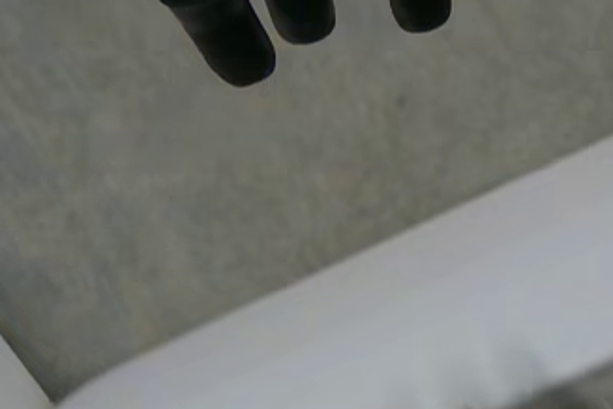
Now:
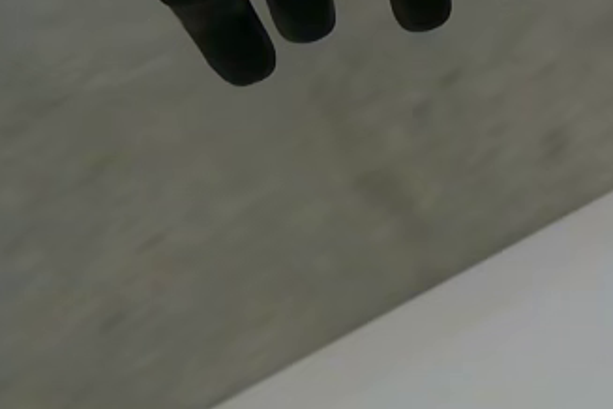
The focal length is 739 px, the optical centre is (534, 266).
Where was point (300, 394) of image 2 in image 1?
[582, 182]
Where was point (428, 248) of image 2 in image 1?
out of view
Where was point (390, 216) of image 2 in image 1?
out of view
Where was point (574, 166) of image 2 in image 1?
out of view
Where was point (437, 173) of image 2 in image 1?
out of view
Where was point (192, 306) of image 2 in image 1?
[471, 94]
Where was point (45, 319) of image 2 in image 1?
[346, 95]
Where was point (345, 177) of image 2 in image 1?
out of view
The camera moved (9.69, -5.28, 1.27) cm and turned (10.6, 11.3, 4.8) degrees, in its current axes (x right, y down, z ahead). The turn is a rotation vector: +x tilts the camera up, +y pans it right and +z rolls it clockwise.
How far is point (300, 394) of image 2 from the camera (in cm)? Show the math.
Same point in image 1: (582, 182)
Lens distortion: small
Corrected for the turn = (582, 182) rotated by (-10.6, -11.3, -4.8) degrees = (434, 322)
Disparity in x = 434 - 300 = 134 px
Pixels from centre = 434 - 534 = -100 px
Depth = (focal length * move right - pixels from centre * move ahead) / disparity = (739 * 9.69 - (-100) * 1.27) / 134 = (7160.91 - (-127)) / 134 = 7287.91 / 134 = 54.4 cm
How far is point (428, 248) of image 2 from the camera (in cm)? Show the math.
Same point in image 1: out of view, so can't triangulate
Estimated depth ≈ 68.4 cm
